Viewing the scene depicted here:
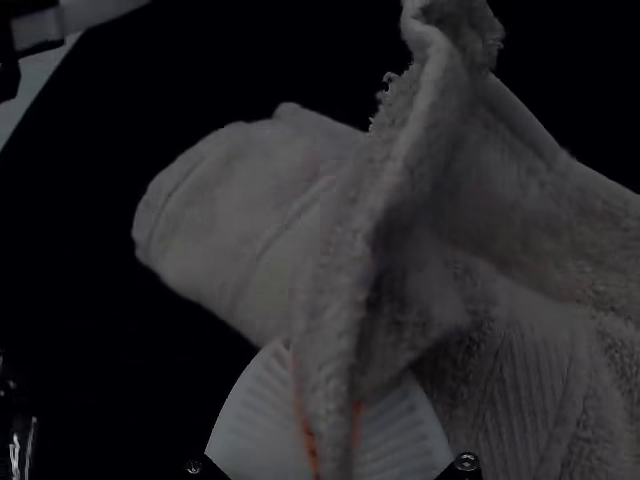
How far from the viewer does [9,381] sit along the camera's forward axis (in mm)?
313
